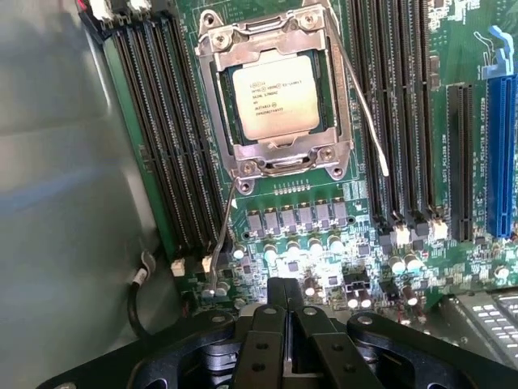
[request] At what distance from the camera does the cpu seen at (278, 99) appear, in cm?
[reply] 17.0cm
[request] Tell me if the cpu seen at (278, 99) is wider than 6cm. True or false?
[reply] false
